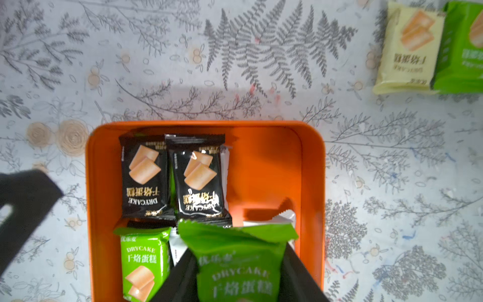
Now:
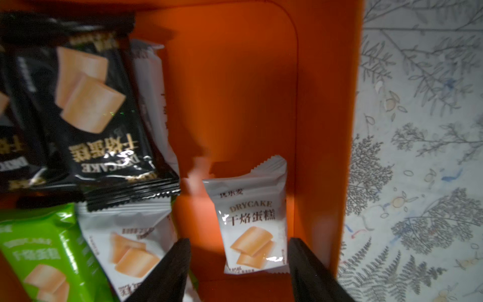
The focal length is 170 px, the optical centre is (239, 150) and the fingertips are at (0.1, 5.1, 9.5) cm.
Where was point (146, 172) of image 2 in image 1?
[217, 213]
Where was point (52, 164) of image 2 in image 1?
[168, 203]
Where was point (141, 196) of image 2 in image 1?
[210, 226]
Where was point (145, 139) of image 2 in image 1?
[220, 195]
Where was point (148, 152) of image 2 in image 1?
[221, 202]
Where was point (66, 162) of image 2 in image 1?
[179, 203]
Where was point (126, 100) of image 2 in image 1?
[216, 175]
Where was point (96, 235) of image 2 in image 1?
[179, 249]
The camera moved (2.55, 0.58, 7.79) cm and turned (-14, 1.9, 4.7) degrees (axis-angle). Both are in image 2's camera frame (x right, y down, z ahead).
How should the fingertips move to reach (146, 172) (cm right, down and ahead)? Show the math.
In image 1: (217, 213)
Lens distortion: small
With the camera's turn undone = (217, 213) rotated by (14, -1.9, -4.7) degrees = (216, 171)
Shift in x = 216 − 146 = 70 px
Pixels from centre = 216 − 239 = -23 px
Depth = (focal length × move right − pixels from centre × move ahead) ÷ shift = (170 × 2.55 − (-23) × 7.79) ÷ 70 = (433.5 − (-179.17)) ÷ 70 = 612.67 ÷ 70 = 8.8 cm
Right of the camera = (x − centre x) × depth ÷ focal length = (146 − 239) × 8.8 ÷ 170 = -4.8 cm
Down from the camera = (y − centre y) × depth ÷ focal length = (172 − 150) × 8.8 ÷ 170 = 1.1 cm
Offset = (right, down, depth) − fingertips = (-4.8, 1.1, 8.8) − (0.1, 5.1, 9.5) = (-4.9, -4.0, -0.7) cm
If I closed now, would that point be between the fingertips? no
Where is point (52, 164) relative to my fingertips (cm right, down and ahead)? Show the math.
In image 1: (168, 203)
Lens distortion: small
With the camera's turn undone = (168, 203) rotated by (14, -1.9, -4.7) degrees = (168, 166)
Shift in x = 168 − 52 = 116 px
Pixels from centre = 168 − 239 = -71 px
Depth = (focal length × move right − pixels from centre × move ahead) ÷ shift = (170 × 2.55 − (-71) × 7.79) ÷ 116 = (433.5 − (-553.09)) ÷ 116 = 986.59 ÷ 116 = 8.5 cm
Right of the camera = (x − centre x) × depth ÷ focal length = (52 − 239) × 8.5 ÷ 170 = -9.3 cm
Down from the camera = (y − centre y) × depth ÷ focal length = (164 − 150) × 8.5 ÷ 170 = 0.7 cm
Offset = (right, down, depth) − fingertips = (-9.3, 0.7, 8.5) − (0.1, 5.1, 9.5) = (-9.4, -4.4, -1.0) cm
If I closed now, would that point be between the fingertips? no
